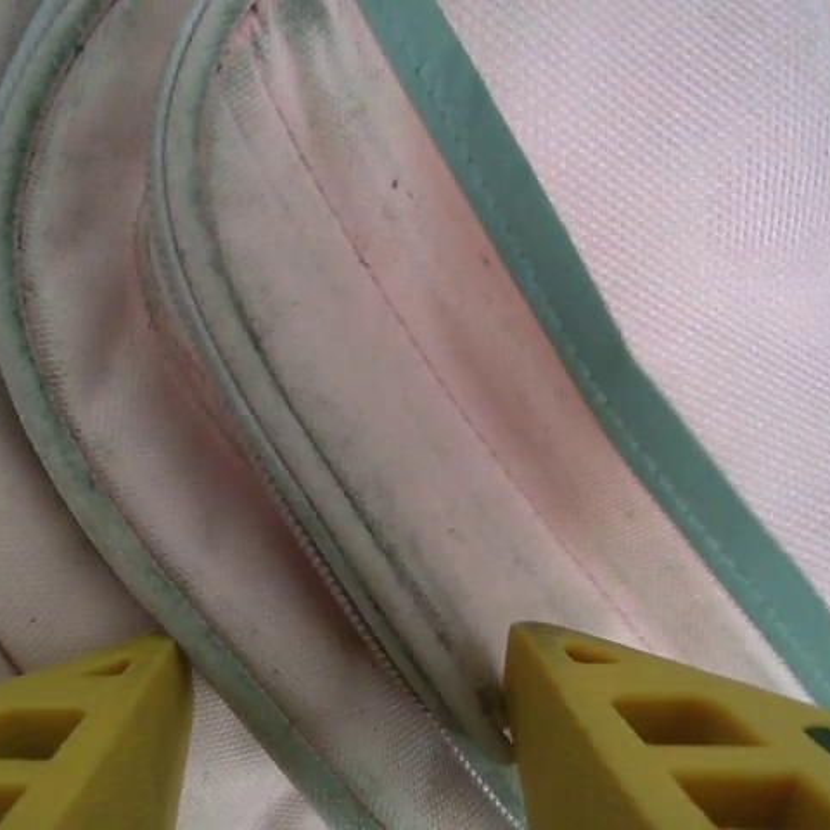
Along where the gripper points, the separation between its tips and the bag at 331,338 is 0.5 in.
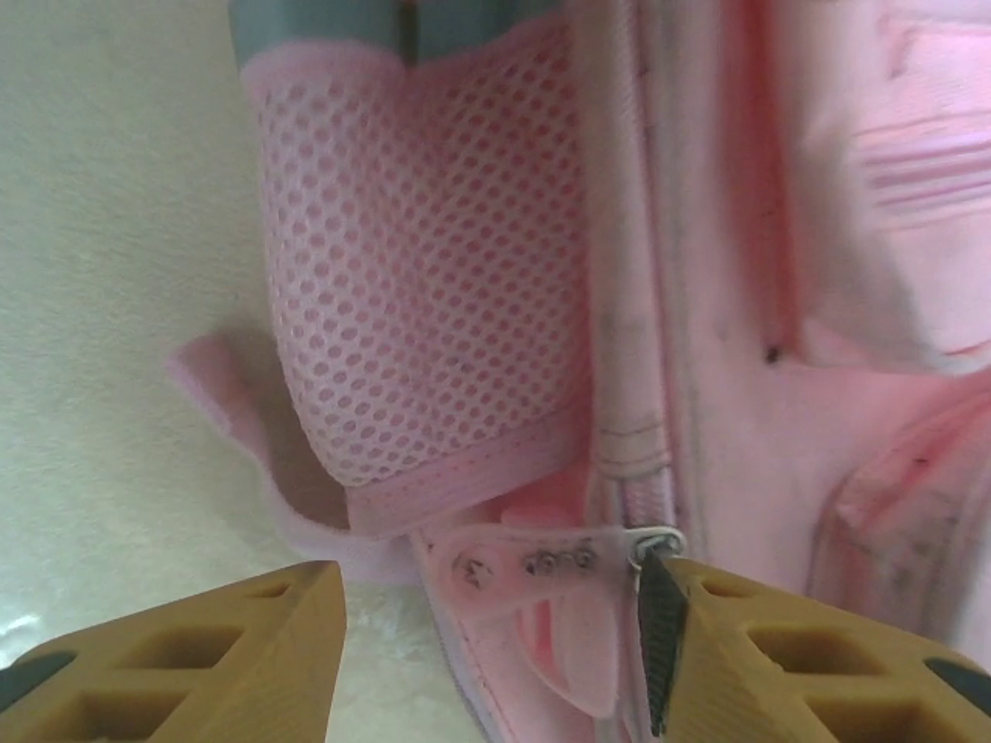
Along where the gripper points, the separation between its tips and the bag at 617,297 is 0.8 in.
